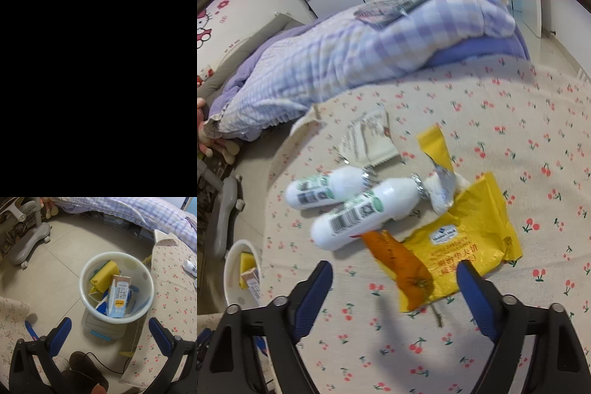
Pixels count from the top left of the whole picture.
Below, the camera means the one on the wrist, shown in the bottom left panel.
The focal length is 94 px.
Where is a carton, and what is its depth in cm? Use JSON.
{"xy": [119, 297], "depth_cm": 24.8}
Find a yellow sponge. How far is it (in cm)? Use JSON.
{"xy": [105, 274], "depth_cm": 24.8}
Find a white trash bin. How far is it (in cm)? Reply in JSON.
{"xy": [145, 307], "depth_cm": 20.0}
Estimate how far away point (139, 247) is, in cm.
70.1
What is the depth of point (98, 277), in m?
0.243
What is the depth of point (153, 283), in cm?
22.5
